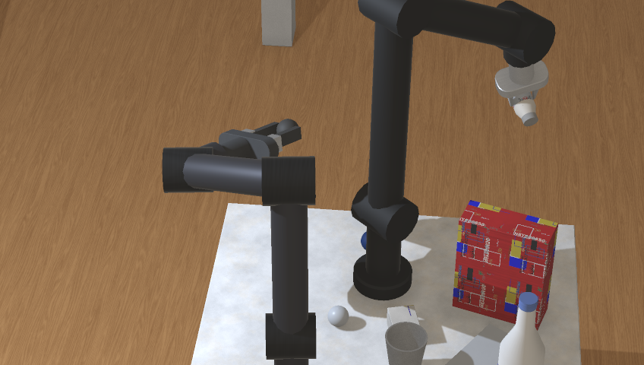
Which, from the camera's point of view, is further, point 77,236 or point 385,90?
point 77,236

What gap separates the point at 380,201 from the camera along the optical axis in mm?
2794

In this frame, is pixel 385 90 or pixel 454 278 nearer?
pixel 385 90

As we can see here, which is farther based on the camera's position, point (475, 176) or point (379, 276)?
point (475, 176)

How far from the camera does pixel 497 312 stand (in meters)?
2.87

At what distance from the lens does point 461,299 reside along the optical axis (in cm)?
288.4

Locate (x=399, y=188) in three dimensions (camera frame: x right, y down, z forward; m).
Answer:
(0.141, 0.012, 2.785)

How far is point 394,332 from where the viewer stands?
108.20 inches

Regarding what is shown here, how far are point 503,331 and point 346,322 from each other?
290mm

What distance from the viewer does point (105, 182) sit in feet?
14.07

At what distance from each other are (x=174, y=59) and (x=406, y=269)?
201.8 centimetres

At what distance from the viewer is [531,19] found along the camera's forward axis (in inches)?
107.66

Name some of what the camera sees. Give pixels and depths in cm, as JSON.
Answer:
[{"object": "box", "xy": [503, 261], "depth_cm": 278.6}]

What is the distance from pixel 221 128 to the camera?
4.49 meters

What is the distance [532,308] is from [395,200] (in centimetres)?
41.6

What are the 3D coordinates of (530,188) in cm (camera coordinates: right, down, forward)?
(58.3, 1.8, 427.3)

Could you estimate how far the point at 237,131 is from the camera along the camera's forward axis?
2.80 metres

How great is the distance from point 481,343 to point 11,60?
2.44 meters
